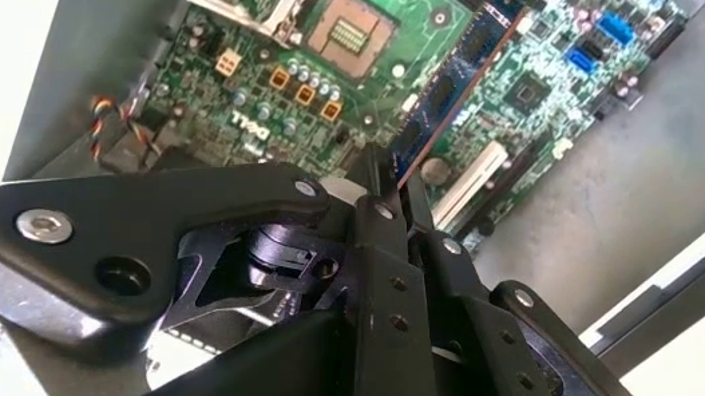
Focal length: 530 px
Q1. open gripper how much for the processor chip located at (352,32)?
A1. 39 mm

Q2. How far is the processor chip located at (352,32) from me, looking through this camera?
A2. 311 mm

